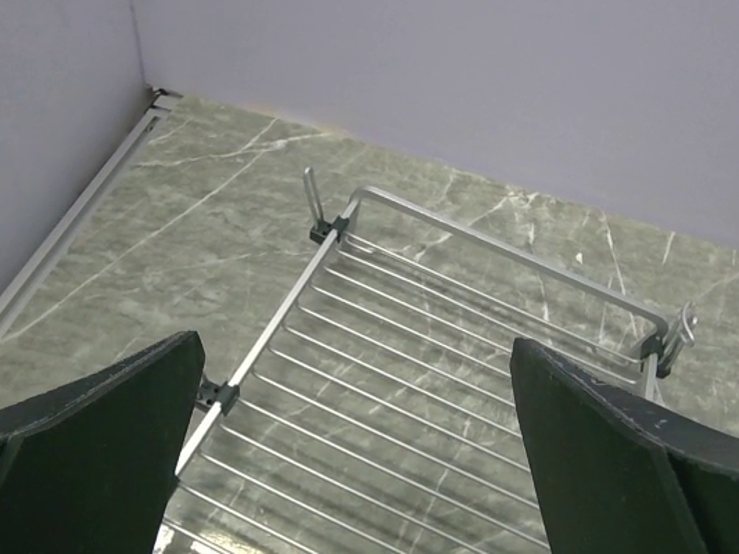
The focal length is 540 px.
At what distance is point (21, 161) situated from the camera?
49.3 cm

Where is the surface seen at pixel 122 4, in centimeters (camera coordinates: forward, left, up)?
(59.0, 26.8, 29.6)

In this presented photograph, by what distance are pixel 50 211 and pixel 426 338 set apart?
0.400m

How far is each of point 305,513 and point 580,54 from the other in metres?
0.492

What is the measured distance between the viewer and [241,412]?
1.445ft

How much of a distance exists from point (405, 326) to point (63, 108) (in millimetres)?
398

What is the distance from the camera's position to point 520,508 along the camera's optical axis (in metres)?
0.430

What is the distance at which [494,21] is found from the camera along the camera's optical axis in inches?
20.96

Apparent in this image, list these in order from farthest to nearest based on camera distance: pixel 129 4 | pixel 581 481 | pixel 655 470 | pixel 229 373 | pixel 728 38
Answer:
pixel 129 4 > pixel 728 38 > pixel 229 373 > pixel 581 481 > pixel 655 470

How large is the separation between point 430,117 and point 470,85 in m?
0.061

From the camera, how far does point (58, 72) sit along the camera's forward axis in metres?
0.514

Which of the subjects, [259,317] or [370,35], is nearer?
[259,317]

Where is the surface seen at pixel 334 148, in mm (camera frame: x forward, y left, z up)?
(649, 41, 153)

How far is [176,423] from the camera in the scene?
0.134m

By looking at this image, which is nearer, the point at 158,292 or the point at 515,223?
the point at 158,292

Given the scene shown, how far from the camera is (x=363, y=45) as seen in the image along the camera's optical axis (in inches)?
22.92

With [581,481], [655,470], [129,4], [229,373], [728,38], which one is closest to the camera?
[655,470]

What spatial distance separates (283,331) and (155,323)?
111mm

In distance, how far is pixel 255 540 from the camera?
15.19 inches

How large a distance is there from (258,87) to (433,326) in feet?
1.184

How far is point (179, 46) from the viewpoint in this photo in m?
0.635

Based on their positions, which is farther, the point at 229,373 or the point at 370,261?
the point at 370,261

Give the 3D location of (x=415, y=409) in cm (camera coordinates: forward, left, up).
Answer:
(46.7, -4.0, -11.4)
